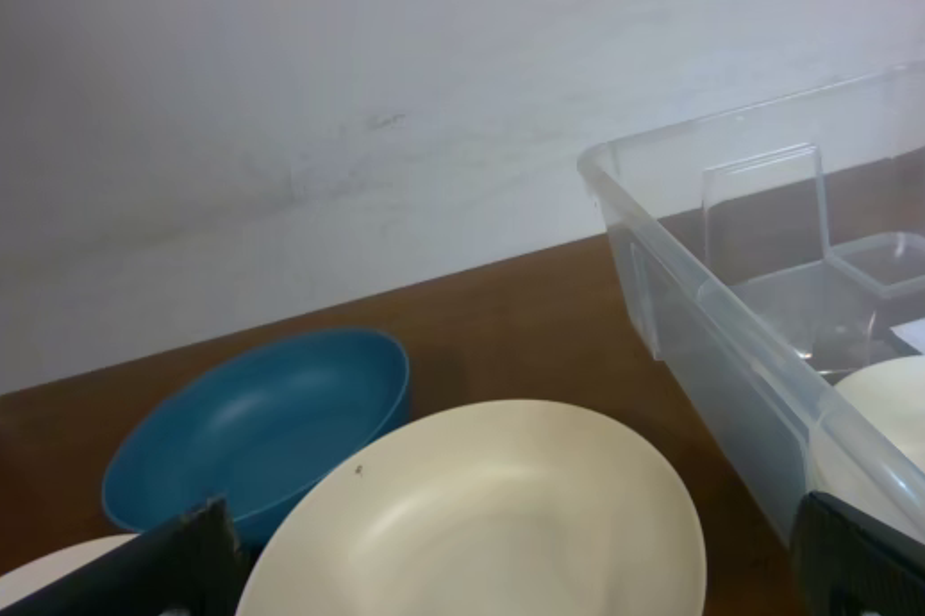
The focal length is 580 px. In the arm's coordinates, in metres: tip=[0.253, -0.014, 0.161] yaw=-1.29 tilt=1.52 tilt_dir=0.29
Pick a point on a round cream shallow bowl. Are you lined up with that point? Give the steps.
Round cream shallow bowl: pixel (502, 527)
Where the gripper would land if lowered vertically: below the picture
Error right in the picture ≈ -0.048 m
Error up in the picture ≈ 0.152 m
Picture right, in the arm's axes = (cos(yaw), sin(yaw)) = (cos(-1.29), sin(-1.29)) = (0.277, -0.961)
Picture up, in the arm's axes = (-sin(yaw), cos(yaw)) = (0.961, 0.277)
Move = error right × picture right + error up × picture up = -0.048 × (0.277, -0.961) + 0.152 × (0.961, 0.277) = (0.133, 0.088) m
Target = tip + move = (0.253, -0.014) + (0.133, 0.088) = (0.386, 0.074) m
Length of the move = √(0.133² + 0.088²) = 0.159 m
Lined up (within 0.02 m)? 0.159 ≥ 0.02, so no
